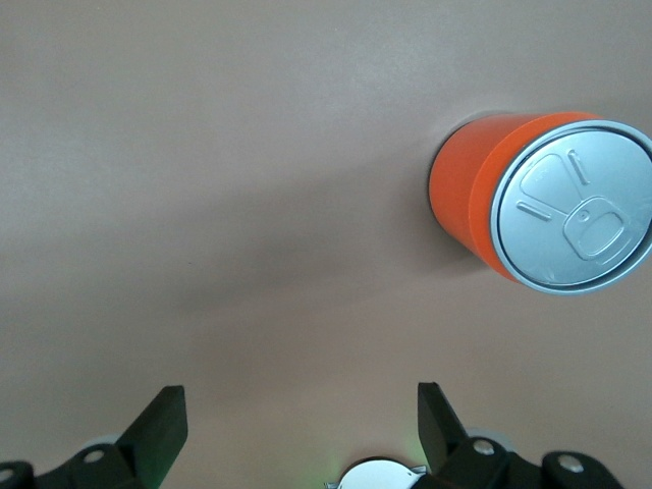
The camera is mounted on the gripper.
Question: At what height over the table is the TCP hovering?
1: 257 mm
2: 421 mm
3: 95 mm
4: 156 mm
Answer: 2

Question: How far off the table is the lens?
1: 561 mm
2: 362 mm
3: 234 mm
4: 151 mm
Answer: 1

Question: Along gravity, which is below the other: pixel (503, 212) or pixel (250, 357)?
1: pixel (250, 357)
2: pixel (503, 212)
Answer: 1

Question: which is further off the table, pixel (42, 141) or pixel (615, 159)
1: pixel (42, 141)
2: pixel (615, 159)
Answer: 2

